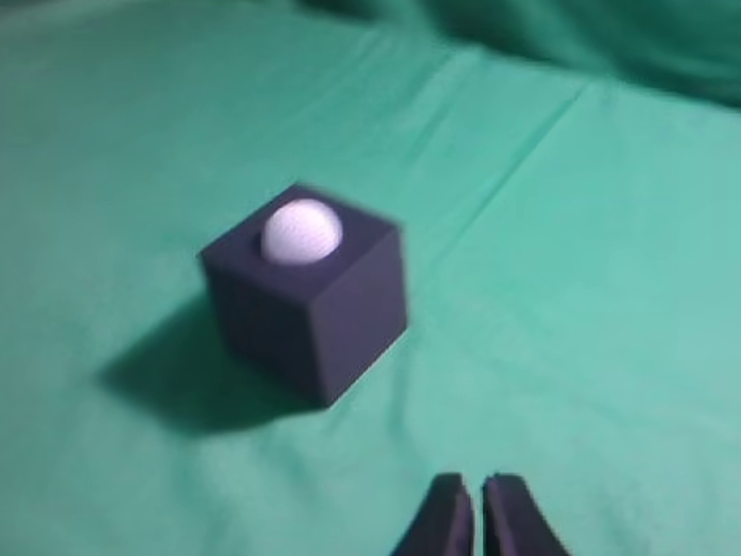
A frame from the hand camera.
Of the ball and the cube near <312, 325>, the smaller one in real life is the ball.
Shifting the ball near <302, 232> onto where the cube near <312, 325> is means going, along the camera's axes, 1 centimetre right, 5 centimetres down and 1 centimetre back.
